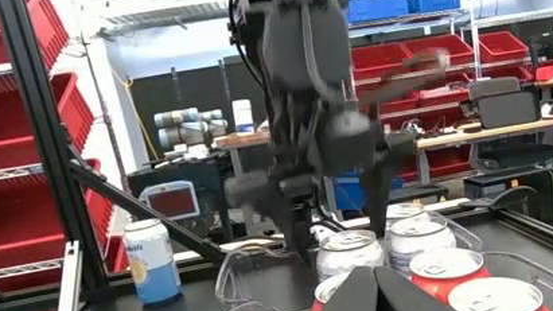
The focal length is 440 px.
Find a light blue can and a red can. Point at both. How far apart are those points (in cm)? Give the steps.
Light blue can: pixel (152, 265), depth ≈ 64.2 cm
Red can: pixel (498, 302), depth ≈ 25.7 cm
Offset in the image plane ≈ 35.9 cm
Depth offset = 64.2 − 25.7 = 38.5 cm
Straight-line distance = √(offset in the image plane² + depth offset²) = √(35.9² + 38.5²) = 52.6 cm
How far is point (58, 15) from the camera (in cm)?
163.9
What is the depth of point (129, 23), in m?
4.611
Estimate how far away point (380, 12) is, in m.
3.484
